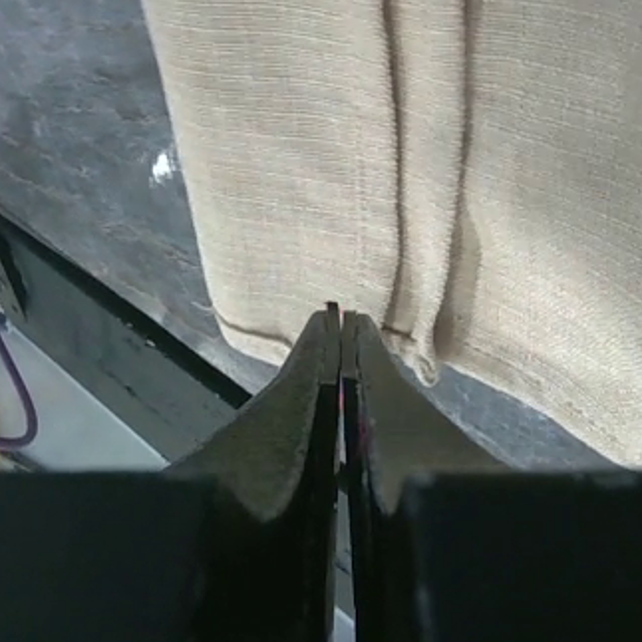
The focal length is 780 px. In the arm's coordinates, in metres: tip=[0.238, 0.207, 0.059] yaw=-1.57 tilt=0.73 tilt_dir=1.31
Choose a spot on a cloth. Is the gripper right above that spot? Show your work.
Cloth: at (575, 54)
Where the gripper would land: (479, 210)
Error right in the picture ≈ 0.015 m
Error up in the picture ≈ 0.044 m
Picture right, in the arm's axes = (cos(yaw), sin(yaw)) = (cos(-1.57), sin(-1.57)) = (0.001, -1.000)
Picture up, in the arm's axes = (-sin(yaw), cos(yaw)) = (1.000, 0.001)
Move = error right · picture right + error up · picture up = 0.015 · (0.001, -1.000) + 0.044 · (1.000, 0.001) = (0.044, -0.015) m
New position = tip + move = (0.238, 0.207) + (0.044, -0.015) = (0.282, 0.192) m
Distance to move = √(0.044² + (-0.015)²) = 0.046 m
Lined up (within 0.02 m)? 0.046 ≥ 0.02, so no
